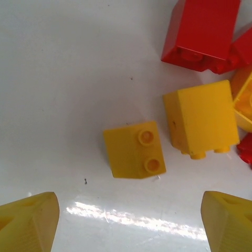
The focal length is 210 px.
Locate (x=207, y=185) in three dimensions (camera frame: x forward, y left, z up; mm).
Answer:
(153, -61, -44)

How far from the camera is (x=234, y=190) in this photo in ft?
0.510

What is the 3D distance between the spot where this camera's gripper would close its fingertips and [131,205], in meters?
0.059

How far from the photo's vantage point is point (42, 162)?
5.53 inches

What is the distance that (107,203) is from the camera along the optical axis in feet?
0.480

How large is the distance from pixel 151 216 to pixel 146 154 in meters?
0.059

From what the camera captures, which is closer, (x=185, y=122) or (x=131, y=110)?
(x=185, y=122)

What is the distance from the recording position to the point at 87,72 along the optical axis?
14.1cm

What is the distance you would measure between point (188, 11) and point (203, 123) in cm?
6.4

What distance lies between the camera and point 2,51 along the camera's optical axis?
0.134 metres

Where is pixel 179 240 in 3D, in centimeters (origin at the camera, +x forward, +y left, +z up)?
(15.3, -4.0, -8.6)

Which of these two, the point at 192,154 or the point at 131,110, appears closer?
the point at 192,154

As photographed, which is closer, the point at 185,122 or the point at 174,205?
the point at 185,122

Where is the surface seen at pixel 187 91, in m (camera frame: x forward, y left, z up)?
(0.116, -0.035, 0.019)

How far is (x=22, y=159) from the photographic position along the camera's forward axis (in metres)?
0.139

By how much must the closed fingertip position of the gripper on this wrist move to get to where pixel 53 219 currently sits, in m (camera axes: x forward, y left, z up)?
(-0.003, 0.033, -0.006)

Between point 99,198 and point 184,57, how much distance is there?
0.110m

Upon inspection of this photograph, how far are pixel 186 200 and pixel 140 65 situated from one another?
103 mm

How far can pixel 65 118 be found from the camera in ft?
0.461

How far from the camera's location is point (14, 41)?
13.5 cm

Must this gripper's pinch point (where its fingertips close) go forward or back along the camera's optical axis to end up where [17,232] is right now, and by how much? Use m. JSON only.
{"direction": "back", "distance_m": 0.031}

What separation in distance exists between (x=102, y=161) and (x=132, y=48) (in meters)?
0.081

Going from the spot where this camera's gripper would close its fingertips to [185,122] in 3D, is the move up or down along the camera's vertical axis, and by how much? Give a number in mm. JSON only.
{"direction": "up", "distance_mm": 37}

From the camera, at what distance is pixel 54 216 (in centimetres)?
9.1
